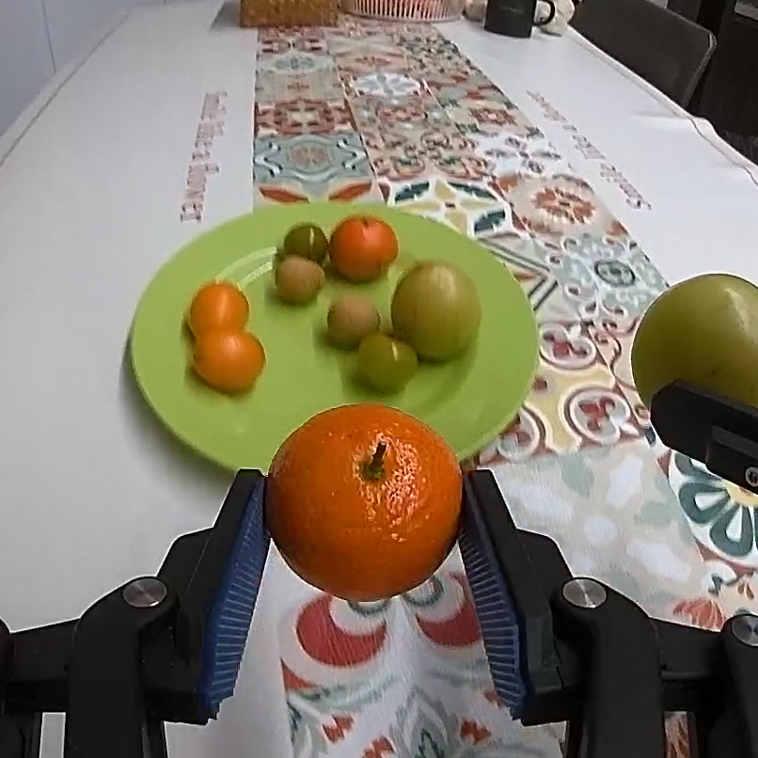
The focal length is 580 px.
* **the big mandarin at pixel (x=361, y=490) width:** 3.8 centimeters
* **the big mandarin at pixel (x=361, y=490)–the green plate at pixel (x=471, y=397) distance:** 18.3 centimeters
